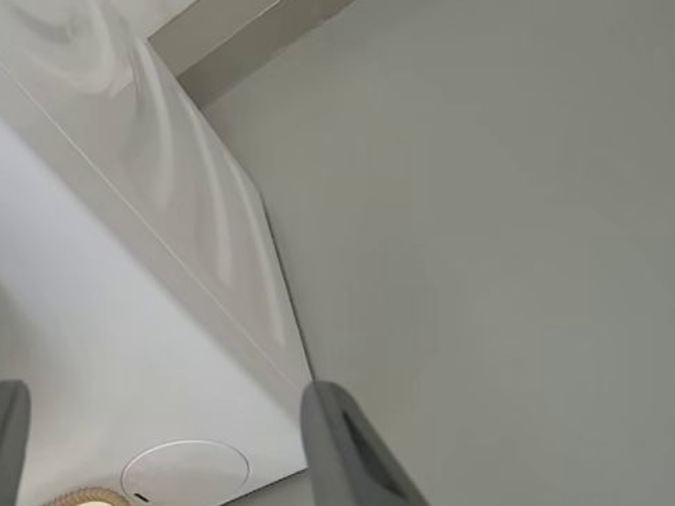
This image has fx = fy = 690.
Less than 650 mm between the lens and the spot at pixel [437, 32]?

No.

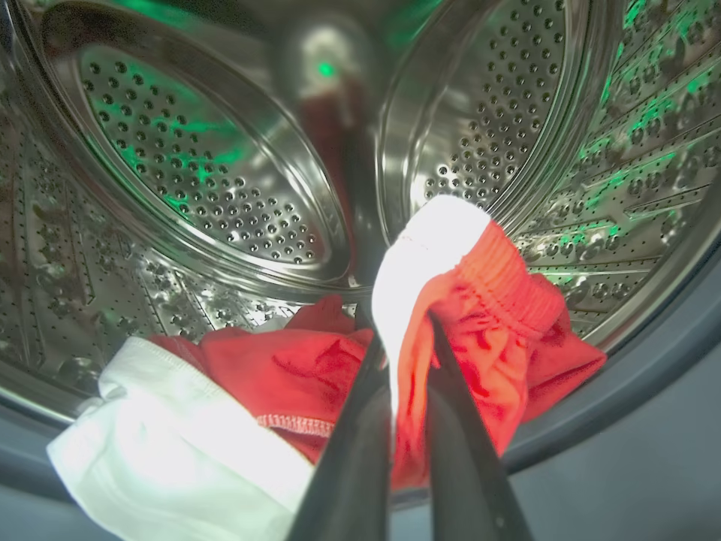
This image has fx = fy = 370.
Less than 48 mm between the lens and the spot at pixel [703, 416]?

No.

